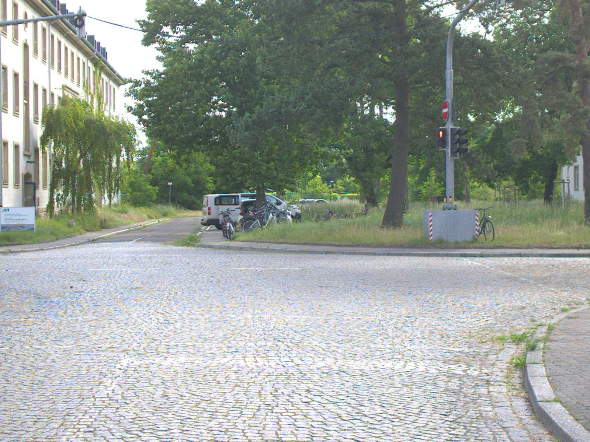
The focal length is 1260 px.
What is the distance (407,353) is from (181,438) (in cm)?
503

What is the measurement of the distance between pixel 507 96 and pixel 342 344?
33.0 metres

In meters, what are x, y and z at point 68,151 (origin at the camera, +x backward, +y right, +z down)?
(-66.19, -11.93, -3.65)

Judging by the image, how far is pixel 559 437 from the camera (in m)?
8.30

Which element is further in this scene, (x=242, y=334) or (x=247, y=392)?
(x=242, y=334)

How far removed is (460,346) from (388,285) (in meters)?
8.48

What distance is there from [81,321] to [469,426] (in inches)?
306

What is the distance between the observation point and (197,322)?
50.0 feet

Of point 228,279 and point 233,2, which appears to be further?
point 233,2

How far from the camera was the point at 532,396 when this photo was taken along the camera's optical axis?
401 inches

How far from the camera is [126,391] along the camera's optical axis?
9867mm

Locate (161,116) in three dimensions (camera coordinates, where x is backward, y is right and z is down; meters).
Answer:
(-56.39, -5.96, -4.67)

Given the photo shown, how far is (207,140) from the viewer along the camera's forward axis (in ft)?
184

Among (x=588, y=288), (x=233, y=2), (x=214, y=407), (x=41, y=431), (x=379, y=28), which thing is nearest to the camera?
(x=41, y=431)

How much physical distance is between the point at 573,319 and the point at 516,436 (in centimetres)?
743

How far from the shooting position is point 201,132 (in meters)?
55.6

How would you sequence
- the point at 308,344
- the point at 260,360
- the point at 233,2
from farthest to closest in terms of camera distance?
the point at 233,2, the point at 308,344, the point at 260,360

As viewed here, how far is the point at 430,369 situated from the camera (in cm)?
1153

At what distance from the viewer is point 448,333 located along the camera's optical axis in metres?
14.4

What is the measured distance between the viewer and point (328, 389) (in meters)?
10.1

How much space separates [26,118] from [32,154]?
7.38 ft

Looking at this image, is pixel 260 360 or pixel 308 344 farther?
pixel 308 344

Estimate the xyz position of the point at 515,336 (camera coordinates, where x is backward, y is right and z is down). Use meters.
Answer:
(-14.61, 2.54, 1.32)
